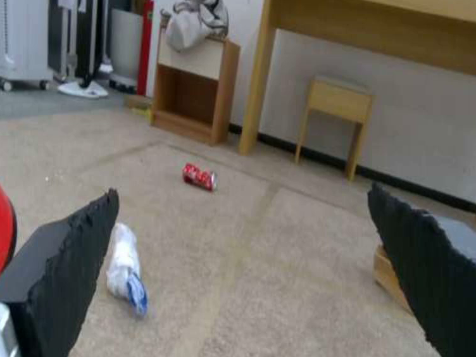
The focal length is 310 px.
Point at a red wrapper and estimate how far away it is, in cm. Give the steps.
Location: (204, 180)
Endpoints: (182, 171), (216, 183)
Size in the image = √((216 - 182)² + (183 - 171)²) = 36 px
True size ≈ 13.4 cm
Distance = focal length × true size / size in the image = 310 × 13.4 / 36 = 115.4 cm
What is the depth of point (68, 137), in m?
1.333
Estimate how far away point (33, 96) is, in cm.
179.5
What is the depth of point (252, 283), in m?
0.738
